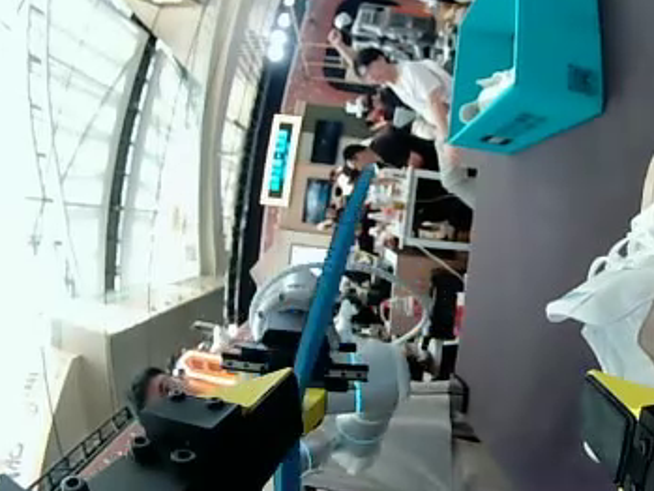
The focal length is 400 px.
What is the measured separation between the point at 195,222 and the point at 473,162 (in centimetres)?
610.1

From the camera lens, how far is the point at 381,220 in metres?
3.062

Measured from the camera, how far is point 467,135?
26.59 inches

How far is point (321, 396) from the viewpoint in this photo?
29.8 centimetres

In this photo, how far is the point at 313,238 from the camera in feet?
25.076

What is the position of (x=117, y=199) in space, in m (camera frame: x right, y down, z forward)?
(-3.517, -0.688, 5.808)

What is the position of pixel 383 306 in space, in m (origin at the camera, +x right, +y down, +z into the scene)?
(0.424, 0.469, 2.996)

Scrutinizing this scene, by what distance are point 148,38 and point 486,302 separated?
283.54 inches

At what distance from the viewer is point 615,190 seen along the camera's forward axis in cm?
38.5

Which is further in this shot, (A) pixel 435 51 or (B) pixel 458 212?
(A) pixel 435 51

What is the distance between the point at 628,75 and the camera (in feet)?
1.145

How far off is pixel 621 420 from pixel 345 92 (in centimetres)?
749.9

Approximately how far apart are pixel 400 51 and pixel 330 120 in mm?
2704

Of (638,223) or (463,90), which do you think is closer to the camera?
(638,223)

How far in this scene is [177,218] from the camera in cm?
691.0

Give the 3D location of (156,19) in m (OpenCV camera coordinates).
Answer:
(-3.310, -3.778, 5.704)

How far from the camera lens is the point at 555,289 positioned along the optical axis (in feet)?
1.720

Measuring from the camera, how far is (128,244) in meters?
6.074

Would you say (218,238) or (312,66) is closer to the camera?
(312,66)

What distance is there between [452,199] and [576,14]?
7.966 feet

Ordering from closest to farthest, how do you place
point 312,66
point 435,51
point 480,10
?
point 480,10, point 435,51, point 312,66

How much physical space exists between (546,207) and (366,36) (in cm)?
468.6

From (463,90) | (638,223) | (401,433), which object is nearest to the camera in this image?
(638,223)
